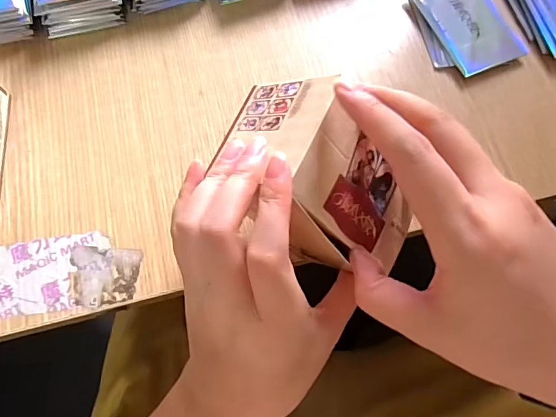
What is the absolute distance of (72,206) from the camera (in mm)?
297

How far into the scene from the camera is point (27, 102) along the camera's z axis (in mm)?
319

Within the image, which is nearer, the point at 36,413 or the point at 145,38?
the point at 145,38

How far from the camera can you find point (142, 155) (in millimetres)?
309

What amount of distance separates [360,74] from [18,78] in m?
0.278

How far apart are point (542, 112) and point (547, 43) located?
0.064 m

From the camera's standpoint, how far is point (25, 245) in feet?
0.944

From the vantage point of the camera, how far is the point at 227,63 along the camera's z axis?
0.334m

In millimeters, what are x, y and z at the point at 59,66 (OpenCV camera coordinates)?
(-181, -118, 331)

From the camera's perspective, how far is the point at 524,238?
16.2 centimetres

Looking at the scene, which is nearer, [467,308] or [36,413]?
[467,308]

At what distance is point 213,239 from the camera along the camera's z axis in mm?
177

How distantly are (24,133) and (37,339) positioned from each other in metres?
1.041

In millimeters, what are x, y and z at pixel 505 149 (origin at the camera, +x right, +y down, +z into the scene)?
(169, -46, 320)

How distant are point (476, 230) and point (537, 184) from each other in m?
0.195

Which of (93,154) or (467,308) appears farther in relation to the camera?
(93,154)

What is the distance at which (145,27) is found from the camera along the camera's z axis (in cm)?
34.4

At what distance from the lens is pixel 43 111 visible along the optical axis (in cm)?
31.8

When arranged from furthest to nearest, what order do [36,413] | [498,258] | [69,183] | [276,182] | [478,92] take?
[36,413] → [478,92] → [69,183] → [276,182] → [498,258]

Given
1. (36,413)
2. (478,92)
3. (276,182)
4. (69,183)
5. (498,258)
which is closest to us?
(498,258)

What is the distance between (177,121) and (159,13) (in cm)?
10.8

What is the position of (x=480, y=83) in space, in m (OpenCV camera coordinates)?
(0.160, -0.101, 0.336)

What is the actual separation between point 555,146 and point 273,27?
237 mm
